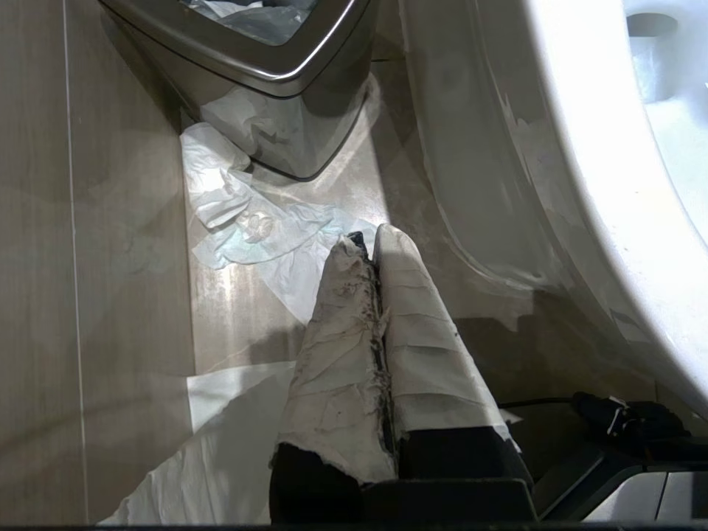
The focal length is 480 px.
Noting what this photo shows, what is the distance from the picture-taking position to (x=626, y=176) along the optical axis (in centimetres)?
25.5

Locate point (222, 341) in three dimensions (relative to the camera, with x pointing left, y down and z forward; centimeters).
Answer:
(17.9, 10.4, 63.5)

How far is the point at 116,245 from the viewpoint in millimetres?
439

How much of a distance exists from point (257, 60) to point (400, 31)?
373mm

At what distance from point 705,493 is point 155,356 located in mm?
512

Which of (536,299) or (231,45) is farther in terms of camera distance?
(536,299)

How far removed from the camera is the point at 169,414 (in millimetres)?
530

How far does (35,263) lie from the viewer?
1.037 ft

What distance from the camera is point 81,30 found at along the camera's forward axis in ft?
1.34

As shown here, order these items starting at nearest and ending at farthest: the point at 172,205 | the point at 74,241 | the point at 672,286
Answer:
the point at 672,286 < the point at 74,241 < the point at 172,205

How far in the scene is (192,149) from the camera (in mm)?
626

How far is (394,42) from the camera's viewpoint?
0.68 meters

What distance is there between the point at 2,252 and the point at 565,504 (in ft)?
1.51

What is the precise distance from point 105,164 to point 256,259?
24.9 cm

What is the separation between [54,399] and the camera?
326mm

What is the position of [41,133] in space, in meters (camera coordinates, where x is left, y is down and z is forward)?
(0.229, -0.096, 0.336)

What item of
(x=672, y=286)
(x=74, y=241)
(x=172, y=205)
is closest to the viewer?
(x=672, y=286)

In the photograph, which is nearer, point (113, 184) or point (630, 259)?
point (630, 259)

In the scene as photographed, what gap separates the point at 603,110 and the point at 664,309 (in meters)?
0.11

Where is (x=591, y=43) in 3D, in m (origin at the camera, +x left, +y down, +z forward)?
(-0.123, -0.115, 0.258)

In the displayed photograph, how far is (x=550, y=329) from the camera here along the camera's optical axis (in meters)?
0.65

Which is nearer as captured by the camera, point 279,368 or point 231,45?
point 231,45

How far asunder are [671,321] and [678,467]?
0.695 ft
